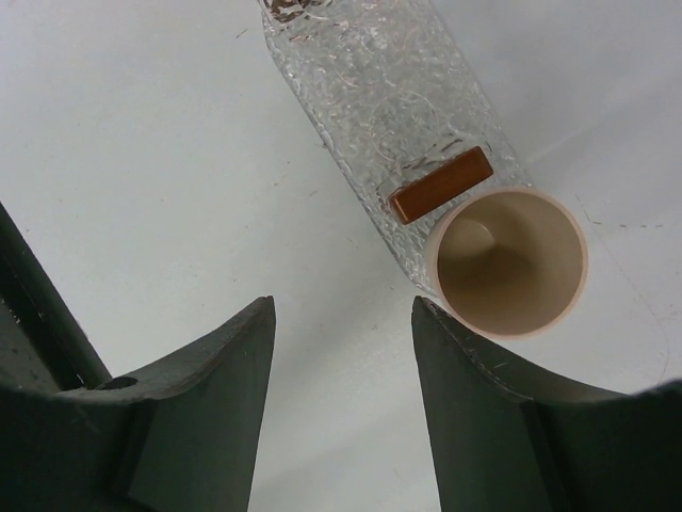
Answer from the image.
How far should the end effector advance along its axis to be level with the tan paper cup at (505, 253) in inches?
4.2

Is the tan paper cup at (505, 253) leftward or rightward of the gripper?
right

